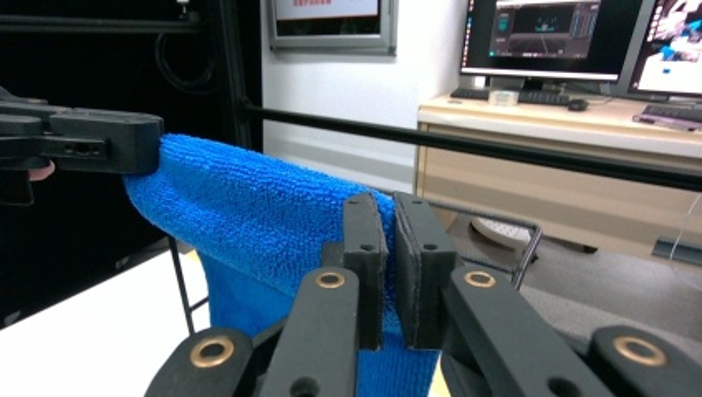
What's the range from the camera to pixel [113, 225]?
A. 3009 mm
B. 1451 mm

B

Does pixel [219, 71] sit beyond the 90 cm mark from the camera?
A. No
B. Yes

B

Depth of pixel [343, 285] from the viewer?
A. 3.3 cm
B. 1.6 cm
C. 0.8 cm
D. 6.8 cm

D

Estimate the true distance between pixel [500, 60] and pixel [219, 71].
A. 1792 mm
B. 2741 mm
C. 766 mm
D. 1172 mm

D

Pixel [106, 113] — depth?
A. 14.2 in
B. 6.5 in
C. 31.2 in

B

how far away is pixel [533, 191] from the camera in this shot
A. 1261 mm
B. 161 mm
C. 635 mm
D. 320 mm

A

